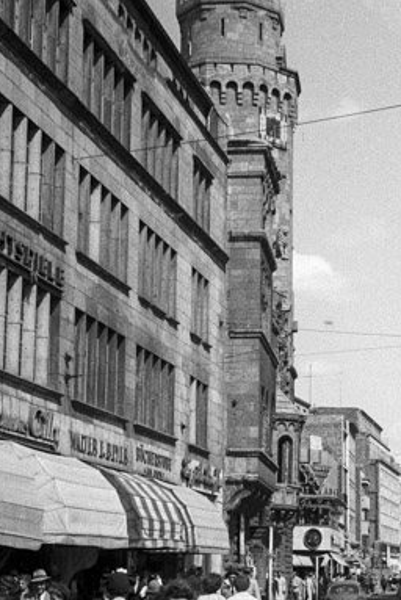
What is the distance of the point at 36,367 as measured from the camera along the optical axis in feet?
88.6

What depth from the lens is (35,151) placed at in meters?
27.7

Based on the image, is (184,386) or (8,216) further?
(184,386)

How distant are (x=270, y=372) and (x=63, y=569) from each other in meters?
31.9

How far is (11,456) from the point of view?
2237cm

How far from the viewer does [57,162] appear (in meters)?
29.3

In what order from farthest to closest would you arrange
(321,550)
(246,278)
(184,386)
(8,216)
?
1. (321,550)
2. (246,278)
3. (184,386)
4. (8,216)

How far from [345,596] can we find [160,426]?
12.1 meters

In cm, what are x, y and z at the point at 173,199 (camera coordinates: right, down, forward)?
(-81, -298, 3826)

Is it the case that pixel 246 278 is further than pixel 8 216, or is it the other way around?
pixel 246 278

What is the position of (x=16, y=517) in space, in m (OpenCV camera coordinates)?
(-3.02, 3.58, 20.95)

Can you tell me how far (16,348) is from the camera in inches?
1014

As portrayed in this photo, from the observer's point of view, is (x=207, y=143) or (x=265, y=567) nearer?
(x=207, y=143)

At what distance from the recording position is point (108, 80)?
3337 centimetres

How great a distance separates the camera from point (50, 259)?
91.4 ft

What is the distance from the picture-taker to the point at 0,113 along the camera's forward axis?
1027 inches

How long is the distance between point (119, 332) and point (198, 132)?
11.5m

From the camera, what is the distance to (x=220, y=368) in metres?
44.5

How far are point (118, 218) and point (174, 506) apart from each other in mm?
7643

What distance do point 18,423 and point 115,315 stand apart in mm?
7605

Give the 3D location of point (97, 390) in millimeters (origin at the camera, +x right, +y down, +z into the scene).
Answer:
(-2517, 2237, 31363)

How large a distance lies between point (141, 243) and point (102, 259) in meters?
4.00

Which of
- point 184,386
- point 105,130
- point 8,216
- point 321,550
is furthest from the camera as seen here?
point 321,550
